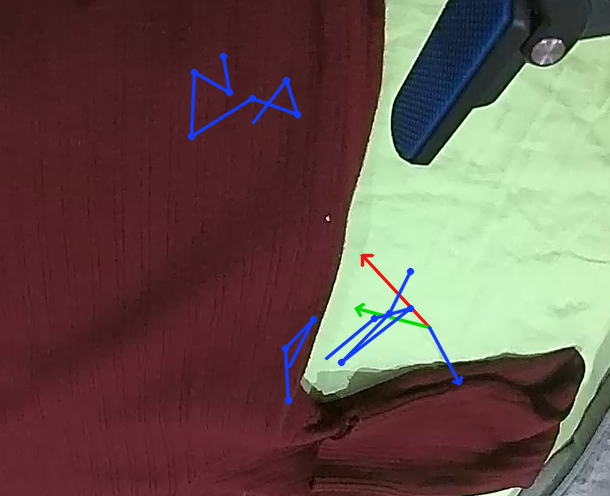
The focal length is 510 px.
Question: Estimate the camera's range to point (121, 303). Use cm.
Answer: 22.0 cm

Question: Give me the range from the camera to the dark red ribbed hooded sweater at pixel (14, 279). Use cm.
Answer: 19.4 cm

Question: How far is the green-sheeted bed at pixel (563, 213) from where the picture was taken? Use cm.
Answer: 27.9 cm

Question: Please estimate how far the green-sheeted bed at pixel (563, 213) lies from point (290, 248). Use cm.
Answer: 17.4 cm

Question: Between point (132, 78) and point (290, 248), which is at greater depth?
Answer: point (290, 248)

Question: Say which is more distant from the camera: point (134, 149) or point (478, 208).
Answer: point (478, 208)

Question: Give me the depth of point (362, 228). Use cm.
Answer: 24.8 cm

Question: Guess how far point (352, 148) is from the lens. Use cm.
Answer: 21.1 cm

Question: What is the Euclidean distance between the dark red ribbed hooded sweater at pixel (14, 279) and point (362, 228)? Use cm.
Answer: 16.4 cm

